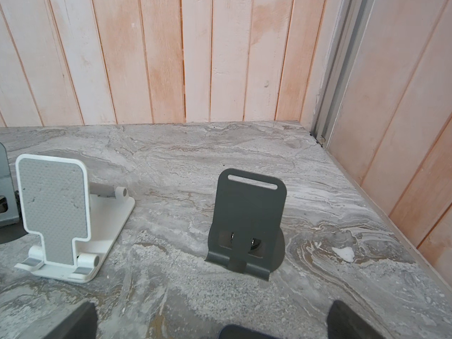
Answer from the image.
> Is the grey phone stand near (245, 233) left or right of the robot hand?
right
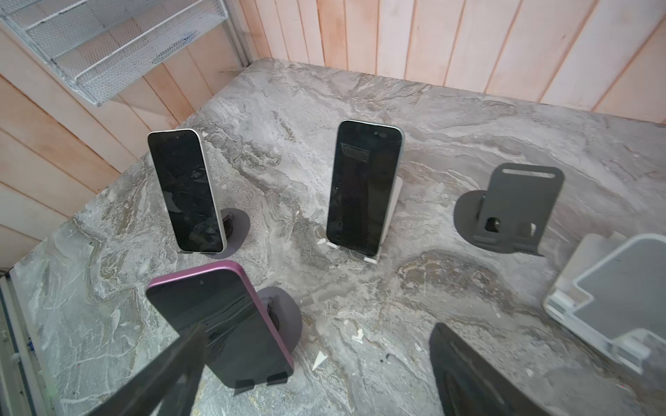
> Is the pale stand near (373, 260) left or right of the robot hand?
right
